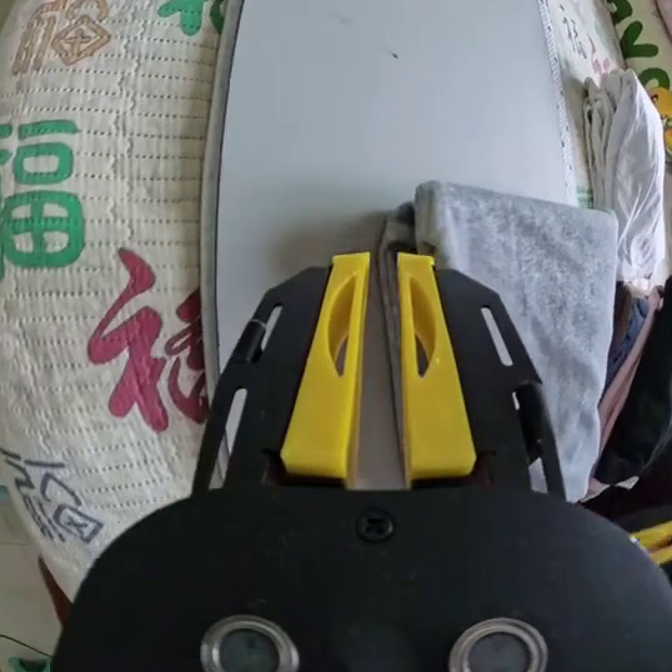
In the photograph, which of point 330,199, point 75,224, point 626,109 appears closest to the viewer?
point 75,224

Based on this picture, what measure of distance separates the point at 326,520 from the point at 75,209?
0.174m

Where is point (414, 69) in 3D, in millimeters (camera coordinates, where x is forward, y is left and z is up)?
(201, -54, 193)

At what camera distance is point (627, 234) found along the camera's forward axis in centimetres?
39.1

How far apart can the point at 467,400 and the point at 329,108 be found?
18.5 centimetres

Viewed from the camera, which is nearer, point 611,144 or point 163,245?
point 163,245

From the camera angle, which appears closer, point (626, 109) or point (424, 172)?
point (424, 172)

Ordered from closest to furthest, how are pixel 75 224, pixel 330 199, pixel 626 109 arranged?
pixel 75 224 → pixel 330 199 → pixel 626 109

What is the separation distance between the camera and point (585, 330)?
0.837 ft

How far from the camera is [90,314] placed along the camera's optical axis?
152mm

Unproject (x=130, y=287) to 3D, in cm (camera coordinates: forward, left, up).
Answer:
(15.9, 10.3, 1.9)

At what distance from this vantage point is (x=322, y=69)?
170 millimetres

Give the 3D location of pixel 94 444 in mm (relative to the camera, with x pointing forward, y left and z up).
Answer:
(162, 127, -63)

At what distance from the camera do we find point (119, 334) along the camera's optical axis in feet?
0.530

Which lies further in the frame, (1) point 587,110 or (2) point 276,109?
(1) point 587,110

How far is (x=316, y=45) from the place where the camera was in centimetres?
16.5

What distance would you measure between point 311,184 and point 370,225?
46 mm

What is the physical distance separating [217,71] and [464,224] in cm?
16.7

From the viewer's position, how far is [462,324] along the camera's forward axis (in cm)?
8.9

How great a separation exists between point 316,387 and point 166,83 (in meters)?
0.181

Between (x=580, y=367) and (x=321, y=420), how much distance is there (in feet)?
0.922

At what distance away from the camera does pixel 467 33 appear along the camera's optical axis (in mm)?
223

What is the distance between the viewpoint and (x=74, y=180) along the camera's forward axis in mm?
135
